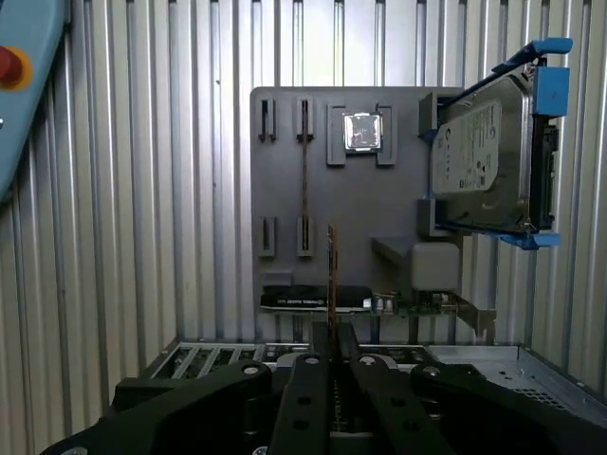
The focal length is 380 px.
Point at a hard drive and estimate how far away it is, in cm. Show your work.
Pixel: (491, 151)
Edge pixels: (490, 229), (496, 80)
Apparent span = √((496 − 490)² + (229 − 80)²) = 149 px
Physical span ≈ 9.8 cm
Distance = focal length × physical span ÷ apparent span = 380 × 9.8 ÷ 149 = 25.0 cm
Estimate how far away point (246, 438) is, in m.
0.109
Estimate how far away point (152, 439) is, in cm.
7.9
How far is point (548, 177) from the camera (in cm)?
21.4
